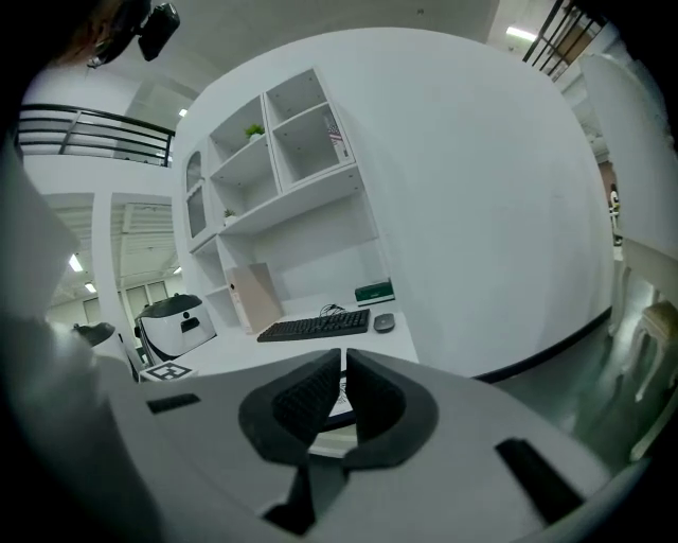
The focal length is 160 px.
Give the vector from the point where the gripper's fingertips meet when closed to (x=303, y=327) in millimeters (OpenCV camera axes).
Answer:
(-136, 150, 443)

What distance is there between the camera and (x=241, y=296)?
2.115ft

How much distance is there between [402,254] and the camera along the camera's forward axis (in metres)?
0.709

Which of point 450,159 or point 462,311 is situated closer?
point 450,159

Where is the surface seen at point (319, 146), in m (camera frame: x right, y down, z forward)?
(-0.122, -0.638, 0.699)

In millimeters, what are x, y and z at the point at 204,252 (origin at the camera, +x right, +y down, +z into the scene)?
(-806, -104, 761)

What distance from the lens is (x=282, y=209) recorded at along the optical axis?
2.142ft

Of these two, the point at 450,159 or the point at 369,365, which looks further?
the point at 450,159

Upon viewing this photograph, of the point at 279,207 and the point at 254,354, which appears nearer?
the point at 254,354

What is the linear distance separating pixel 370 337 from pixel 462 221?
64.7 centimetres

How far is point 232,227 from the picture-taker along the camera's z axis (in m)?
0.644

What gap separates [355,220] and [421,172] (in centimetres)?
38.1

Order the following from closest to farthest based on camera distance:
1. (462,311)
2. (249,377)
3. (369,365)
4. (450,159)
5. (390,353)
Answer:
(249,377) → (369,365) → (390,353) → (450,159) → (462,311)

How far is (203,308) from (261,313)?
849 mm

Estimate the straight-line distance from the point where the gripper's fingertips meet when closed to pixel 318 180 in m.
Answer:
0.541

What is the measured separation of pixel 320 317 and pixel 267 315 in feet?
1.145

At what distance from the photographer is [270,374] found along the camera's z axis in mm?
66

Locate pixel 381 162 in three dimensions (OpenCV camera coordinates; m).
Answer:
(0.181, -0.505, 0.655)

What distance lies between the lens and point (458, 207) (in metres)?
0.601

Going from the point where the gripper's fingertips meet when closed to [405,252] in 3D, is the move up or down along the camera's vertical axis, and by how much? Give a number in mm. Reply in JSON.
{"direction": "up", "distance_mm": 135}

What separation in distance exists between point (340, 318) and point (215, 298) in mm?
788

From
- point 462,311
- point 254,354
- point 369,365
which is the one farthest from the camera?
point 462,311

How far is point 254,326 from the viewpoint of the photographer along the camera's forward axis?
67.1 centimetres

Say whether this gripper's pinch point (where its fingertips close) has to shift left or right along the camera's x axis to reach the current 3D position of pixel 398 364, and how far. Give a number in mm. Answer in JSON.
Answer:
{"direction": "right", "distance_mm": 38}

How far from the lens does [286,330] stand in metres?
0.559

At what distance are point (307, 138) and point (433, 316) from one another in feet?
3.442

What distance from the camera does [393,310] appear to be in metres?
0.538
